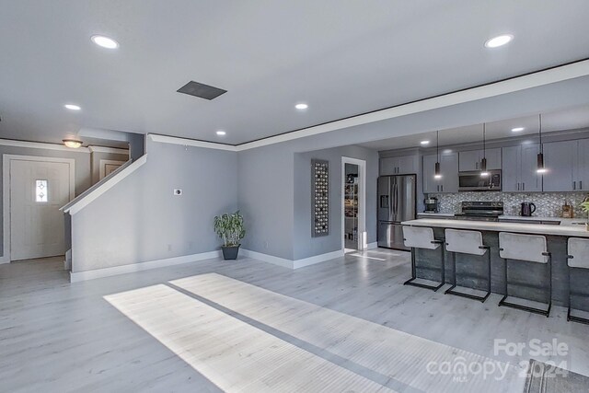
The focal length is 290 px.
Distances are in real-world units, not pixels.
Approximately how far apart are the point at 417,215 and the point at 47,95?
7.03 m

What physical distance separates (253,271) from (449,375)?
364 cm

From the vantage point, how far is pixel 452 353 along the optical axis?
2.51m

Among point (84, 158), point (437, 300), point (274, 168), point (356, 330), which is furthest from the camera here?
point (84, 158)

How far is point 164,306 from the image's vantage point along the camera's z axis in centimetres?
362

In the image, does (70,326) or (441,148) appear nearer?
(70,326)

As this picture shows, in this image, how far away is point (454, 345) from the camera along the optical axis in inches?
104

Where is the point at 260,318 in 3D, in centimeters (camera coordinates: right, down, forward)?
(-37, 136, 327)

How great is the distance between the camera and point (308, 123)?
15.5ft

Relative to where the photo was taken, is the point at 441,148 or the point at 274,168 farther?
the point at 441,148

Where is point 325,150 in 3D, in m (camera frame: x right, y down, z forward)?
(0.64, -0.95, 6.06)

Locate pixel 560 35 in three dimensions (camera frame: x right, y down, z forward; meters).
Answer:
(1.93, -1.17, 2.13)

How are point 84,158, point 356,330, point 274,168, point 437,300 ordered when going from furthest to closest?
point 84,158, point 274,168, point 437,300, point 356,330

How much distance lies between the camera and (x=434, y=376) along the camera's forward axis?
7.24ft

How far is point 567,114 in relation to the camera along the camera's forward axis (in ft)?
14.3

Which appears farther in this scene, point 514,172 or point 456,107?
point 514,172

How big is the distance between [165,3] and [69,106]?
2.92 m

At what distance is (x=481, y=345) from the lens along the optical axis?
2.65m

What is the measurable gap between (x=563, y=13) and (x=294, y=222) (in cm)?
429

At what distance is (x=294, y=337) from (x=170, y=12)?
2.82 m

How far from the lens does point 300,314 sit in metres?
3.38

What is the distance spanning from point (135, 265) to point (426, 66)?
17.8 ft

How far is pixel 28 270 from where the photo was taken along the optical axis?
5.42 m
